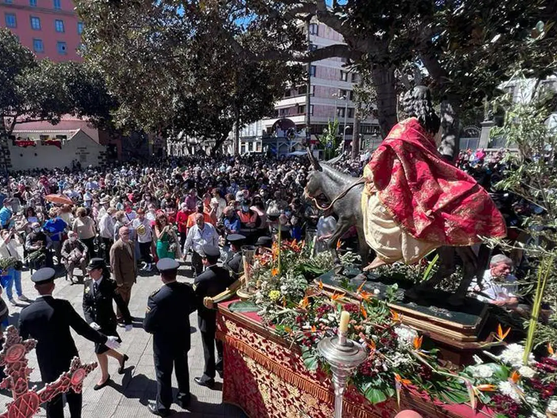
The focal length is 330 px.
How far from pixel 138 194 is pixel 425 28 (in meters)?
10.6

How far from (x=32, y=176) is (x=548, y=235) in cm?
2615

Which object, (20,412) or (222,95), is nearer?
(20,412)

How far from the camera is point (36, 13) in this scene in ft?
135

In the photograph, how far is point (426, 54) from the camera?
623 centimetres

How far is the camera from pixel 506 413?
2.36 metres

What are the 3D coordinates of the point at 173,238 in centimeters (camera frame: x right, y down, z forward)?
(-252, 69, 789)

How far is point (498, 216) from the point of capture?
271 centimetres

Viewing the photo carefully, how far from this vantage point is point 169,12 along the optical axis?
9.41 metres

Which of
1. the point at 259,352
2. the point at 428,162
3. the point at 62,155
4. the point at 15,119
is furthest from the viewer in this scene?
the point at 62,155

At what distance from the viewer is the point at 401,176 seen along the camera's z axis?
294 centimetres

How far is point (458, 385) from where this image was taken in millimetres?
2626

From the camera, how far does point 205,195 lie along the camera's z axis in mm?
11015

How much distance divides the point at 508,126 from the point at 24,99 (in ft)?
101

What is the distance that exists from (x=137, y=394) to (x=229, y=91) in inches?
398

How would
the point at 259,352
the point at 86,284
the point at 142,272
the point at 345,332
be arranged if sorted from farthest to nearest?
the point at 142,272
the point at 86,284
the point at 259,352
the point at 345,332

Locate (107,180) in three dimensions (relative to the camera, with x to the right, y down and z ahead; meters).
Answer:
(-8.98, -1.47, 17.00)

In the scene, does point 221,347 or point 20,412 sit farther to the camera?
point 221,347

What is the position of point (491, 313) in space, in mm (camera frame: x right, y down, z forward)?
(2015, 994, 3286)

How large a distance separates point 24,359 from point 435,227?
3.40 metres

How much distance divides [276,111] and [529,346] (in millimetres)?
47952

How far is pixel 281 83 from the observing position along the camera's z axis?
552 inches
